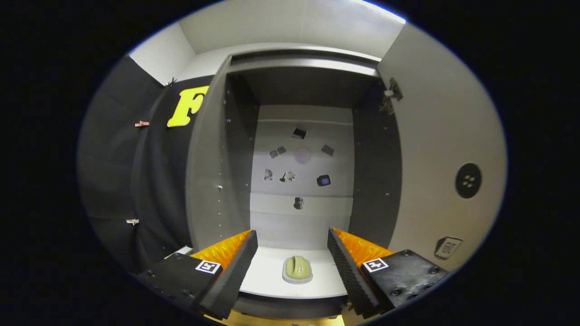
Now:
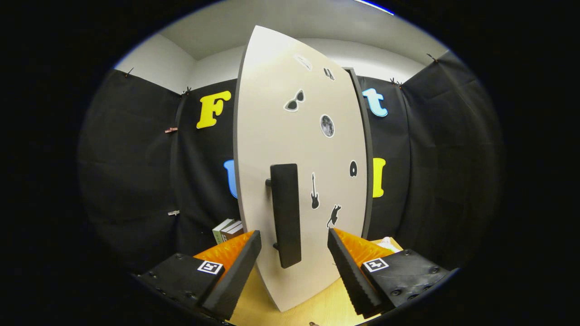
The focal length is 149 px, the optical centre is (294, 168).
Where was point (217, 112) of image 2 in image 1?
[193, 109]
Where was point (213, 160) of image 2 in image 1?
[176, 166]
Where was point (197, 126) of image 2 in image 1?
[168, 123]
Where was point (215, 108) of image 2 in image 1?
[192, 105]
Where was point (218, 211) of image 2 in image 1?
[177, 226]
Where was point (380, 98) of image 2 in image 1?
hidden
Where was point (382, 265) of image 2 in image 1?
on the gripper
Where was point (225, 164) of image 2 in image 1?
hidden
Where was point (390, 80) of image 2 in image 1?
hidden
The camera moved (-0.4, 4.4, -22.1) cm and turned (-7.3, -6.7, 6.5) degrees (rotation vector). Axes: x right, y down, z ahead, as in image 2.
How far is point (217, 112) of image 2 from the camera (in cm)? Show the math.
Match in image 1: (193, 109)
Lens distortion: too large to triangulate
Depth ≈ 84.5 cm
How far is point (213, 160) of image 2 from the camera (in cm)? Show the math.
Match in image 1: (176, 166)
Lens distortion: too large to triangulate
Depth ≈ 86.6 cm
